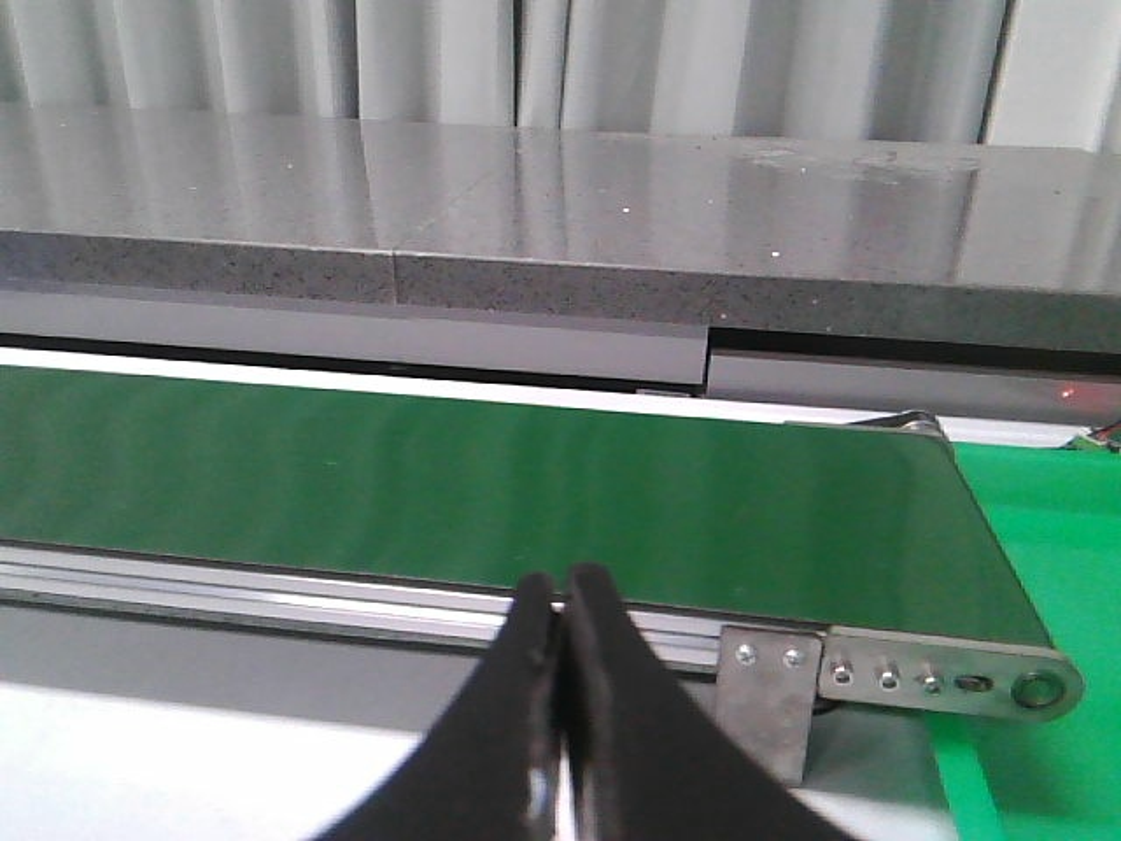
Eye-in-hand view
1. Please report the distance between the lens and the bolted end bracket. Answer in m.
About 0.286 m
2. How wide should I open the fingers to get around the bolted end bracket, in m?
About 0.026 m
